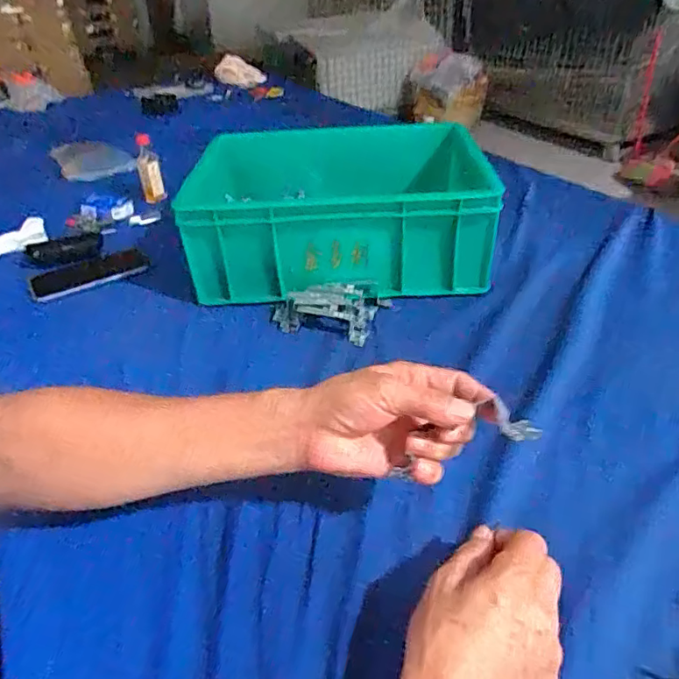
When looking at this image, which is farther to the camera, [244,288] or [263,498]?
[244,288]

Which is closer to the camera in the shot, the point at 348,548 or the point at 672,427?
the point at 348,548

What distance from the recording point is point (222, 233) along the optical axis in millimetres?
656

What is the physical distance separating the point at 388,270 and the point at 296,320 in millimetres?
134

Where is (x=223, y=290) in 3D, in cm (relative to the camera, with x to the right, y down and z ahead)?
(-15.1, -6.5, 71.0)

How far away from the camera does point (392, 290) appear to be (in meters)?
0.70

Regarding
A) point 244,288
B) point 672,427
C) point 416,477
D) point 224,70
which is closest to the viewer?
point 416,477

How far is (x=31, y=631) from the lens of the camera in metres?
0.41

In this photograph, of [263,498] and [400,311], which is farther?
[400,311]

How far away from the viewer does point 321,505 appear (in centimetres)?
46.4

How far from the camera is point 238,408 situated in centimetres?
40.2

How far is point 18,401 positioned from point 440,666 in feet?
1.08

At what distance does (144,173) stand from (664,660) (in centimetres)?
96.1

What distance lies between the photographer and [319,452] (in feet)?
1.28

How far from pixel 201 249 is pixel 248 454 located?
35.4 centimetres

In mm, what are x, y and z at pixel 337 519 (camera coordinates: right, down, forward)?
(-1, 148, 458)

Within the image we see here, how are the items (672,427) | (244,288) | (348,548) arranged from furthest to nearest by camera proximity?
(244,288), (672,427), (348,548)

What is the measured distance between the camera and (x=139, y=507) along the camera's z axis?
47.2cm

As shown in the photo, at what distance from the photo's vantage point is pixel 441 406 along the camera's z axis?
363mm

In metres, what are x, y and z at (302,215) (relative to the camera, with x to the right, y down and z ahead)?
(-0.044, -0.147, 0.640)

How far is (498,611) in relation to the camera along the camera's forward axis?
0.32m

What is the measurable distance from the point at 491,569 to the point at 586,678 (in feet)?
0.33

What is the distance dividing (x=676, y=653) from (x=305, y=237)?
519mm
